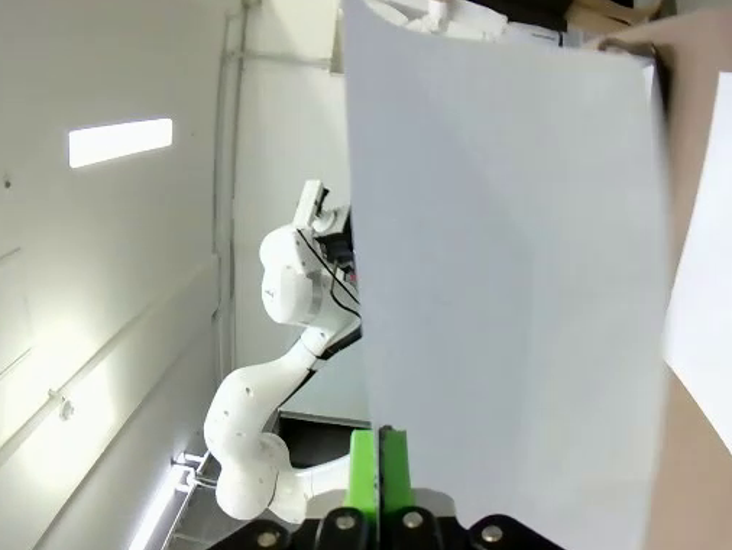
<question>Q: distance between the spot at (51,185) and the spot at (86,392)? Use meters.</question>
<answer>About 1.10 metres.</answer>
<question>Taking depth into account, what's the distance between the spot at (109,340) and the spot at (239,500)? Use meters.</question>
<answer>About 2.23 metres.</answer>
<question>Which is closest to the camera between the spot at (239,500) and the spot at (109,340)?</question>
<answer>The spot at (239,500).</answer>
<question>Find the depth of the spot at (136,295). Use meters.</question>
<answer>About 3.09 metres.</answer>
